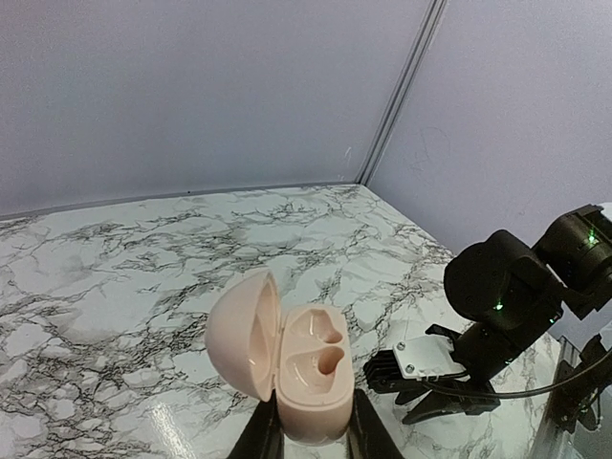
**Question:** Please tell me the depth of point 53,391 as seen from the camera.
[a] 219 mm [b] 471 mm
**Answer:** a

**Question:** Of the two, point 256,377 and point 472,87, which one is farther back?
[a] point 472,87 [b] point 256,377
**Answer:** a

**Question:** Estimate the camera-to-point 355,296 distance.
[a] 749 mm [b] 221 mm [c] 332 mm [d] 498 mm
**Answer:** d

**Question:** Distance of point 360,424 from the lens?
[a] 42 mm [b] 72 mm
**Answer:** b

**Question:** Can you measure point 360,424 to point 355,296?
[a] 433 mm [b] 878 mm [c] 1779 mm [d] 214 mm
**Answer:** a

